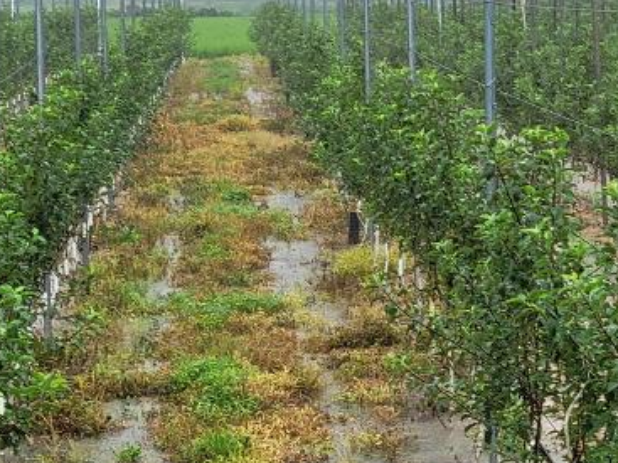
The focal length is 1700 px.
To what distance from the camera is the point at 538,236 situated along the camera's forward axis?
20.2ft

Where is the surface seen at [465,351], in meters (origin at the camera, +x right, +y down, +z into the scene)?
(0.69, 0.53, 7.49)

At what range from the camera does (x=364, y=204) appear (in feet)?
45.0

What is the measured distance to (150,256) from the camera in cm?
1568

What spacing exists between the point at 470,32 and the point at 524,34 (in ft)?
4.49

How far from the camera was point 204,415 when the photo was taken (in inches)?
403

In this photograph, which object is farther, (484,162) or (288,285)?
(288,285)

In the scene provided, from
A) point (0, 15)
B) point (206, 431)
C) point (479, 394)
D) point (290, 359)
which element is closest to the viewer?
point (479, 394)

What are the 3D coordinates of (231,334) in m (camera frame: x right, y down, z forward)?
(-0.57, 0.76, 12.62)

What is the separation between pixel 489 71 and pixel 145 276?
6.42m

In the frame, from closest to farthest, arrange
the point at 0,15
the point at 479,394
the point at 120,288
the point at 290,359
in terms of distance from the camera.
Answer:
the point at 479,394
the point at 290,359
the point at 120,288
the point at 0,15

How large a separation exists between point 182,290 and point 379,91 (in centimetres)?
255

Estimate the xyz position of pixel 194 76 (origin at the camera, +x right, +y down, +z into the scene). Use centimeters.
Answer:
(-282, -382, 4195)

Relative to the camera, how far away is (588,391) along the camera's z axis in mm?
5797

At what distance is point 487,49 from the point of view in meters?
9.16

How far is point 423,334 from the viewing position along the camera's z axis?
10142mm

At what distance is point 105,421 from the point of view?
10303mm

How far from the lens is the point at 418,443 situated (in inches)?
389

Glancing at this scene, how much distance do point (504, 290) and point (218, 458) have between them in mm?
2984

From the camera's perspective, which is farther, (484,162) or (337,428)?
(337,428)

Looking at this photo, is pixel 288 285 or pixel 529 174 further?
pixel 288 285

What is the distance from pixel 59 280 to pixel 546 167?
6.47 m

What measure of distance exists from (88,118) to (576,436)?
814 cm
